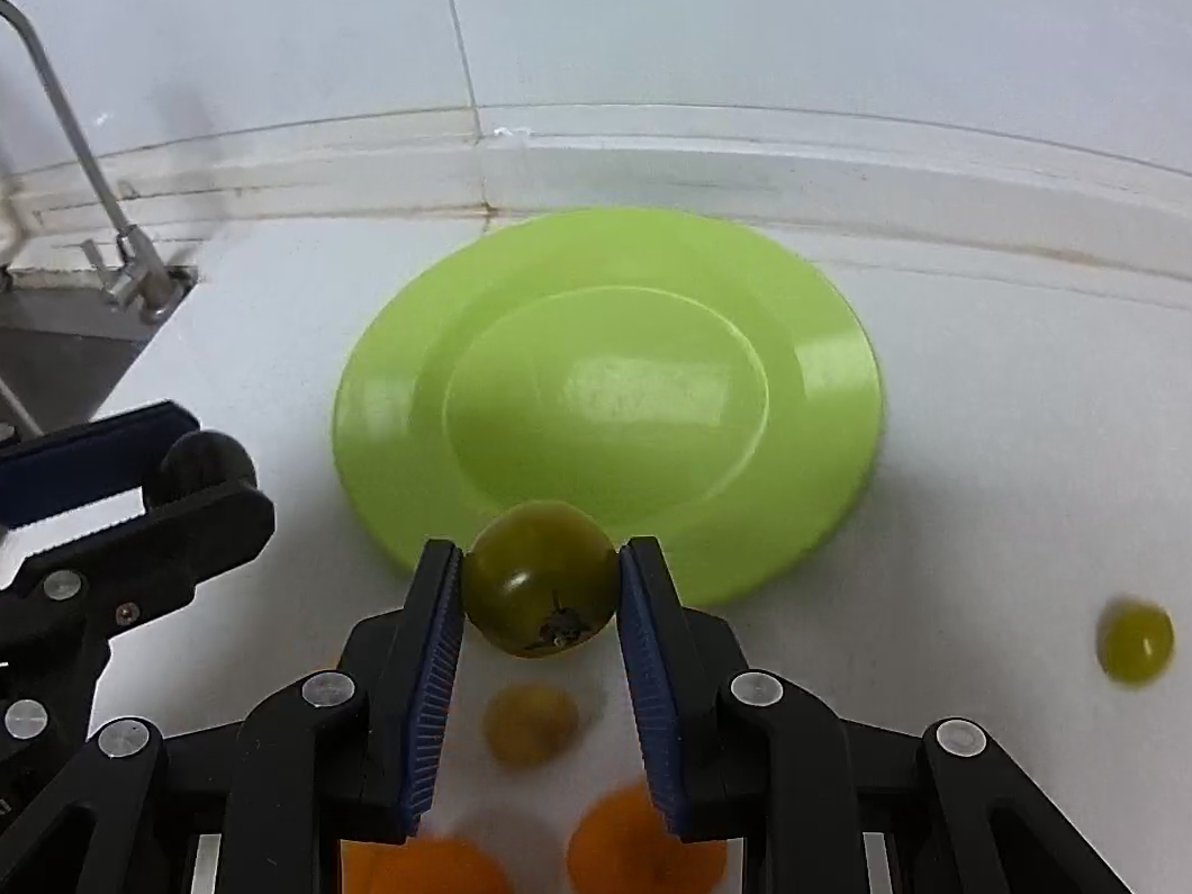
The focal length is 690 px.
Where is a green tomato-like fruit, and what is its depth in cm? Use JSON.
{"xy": [541, 580], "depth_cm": 10.8}
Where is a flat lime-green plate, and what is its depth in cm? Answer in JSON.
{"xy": [611, 386], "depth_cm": 28.4}
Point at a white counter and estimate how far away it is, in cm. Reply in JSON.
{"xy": [1092, 478], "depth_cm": 21.4}
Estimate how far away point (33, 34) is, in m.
0.278
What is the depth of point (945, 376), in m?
0.265
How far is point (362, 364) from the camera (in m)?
0.295
